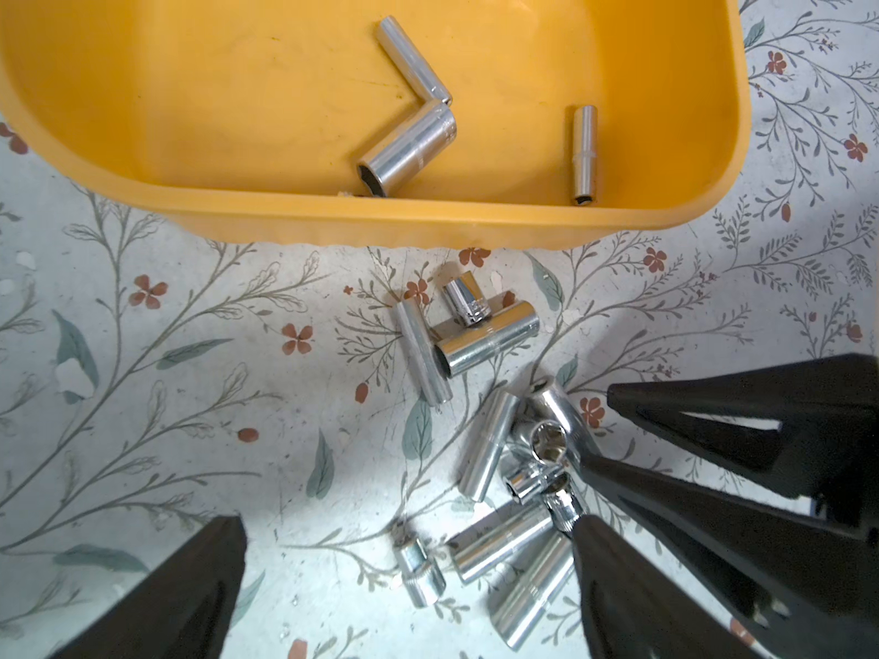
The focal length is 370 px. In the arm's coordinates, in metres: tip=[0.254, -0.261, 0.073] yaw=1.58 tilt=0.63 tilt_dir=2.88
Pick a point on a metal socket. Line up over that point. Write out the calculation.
Metal socket: pixel (424, 133)
Spot straight below the gripper: (388, 470)
Error right in the image ≈ 0.013 m
Error up in the image ≈ 0.140 m
Image right, in the arm's axes = (cos(yaw), sin(yaw)) = (cos(1.58), sin(1.58)) = (-0.009, 1.000)
Image up, in the arm's axes = (-sin(yaw), cos(yaw)) = (-1.000, -0.009)
Move = error right × image right + error up × image up = 0.013 × (-0.009, 1.000) + 0.140 × (-1.000, -0.009) = (-0.140, 0.012) m
New position = tip + move = (0.254, -0.261) + (-0.140, 0.012) = (0.114, -0.249) m
Distance to move = √((-0.140)² + 0.012²) = 0.141 m
Already lined up (within 0.02 m)? 0.141 ≥ 0.02, so no
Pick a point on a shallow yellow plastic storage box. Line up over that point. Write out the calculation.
Shallow yellow plastic storage box: pixel (212, 111)
Spot straight below the gripper: (388, 470)
Error right in the image ≈ -0.079 m
Error up in the image ≈ 0.147 m
Image right, in the arm's axes = (cos(yaw), sin(yaw)) = (cos(1.58), sin(1.58)) = (-0.009, 1.000)
Image up, in the arm's axes = (-sin(yaw), cos(yaw)) = (-1.000, -0.009)
Move = error right × image right + error up × image up = -0.079 × (-0.009, 1.000) + 0.147 × (-1.000, -0.009) = (-0.146, -0.080) m
New position = tip + move = (0.254, -0.261) + (-0.146, -0.080) = (0.108, -0.341) m
Distance to move = √((-0.146)² + (-0.080)²) = 0.166 m
Already lined up (within 0.02 m)? 0.166 ≥ 0.02, so no
